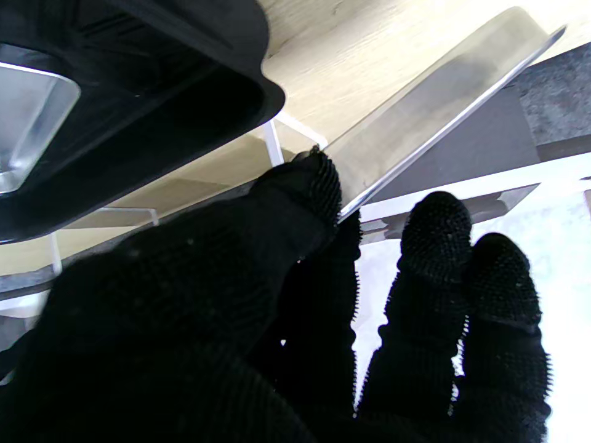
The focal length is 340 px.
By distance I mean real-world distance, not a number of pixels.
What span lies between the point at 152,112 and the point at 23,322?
36.88 inches

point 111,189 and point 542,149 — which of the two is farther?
point 542,149

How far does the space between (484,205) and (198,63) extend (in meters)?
0.41

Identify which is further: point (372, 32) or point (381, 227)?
point (381, 227)

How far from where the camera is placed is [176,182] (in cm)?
54.1

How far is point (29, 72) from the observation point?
0.21 m

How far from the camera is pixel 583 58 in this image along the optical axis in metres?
0.43

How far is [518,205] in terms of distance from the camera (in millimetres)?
457

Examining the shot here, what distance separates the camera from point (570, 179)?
44.0cm

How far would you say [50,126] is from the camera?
10.96 inches

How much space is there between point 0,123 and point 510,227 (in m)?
0.57

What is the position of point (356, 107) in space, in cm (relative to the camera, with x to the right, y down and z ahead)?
(7.8, -14.8, 44.5)

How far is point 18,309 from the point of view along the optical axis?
2.873 feet

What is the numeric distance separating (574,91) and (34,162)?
24.96 inches

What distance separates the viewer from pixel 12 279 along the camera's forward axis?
35.40 inches

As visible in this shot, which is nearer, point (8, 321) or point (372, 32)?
point (372, 32)

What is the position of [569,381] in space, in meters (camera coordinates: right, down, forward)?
(0.335, 0.196, 0.424)
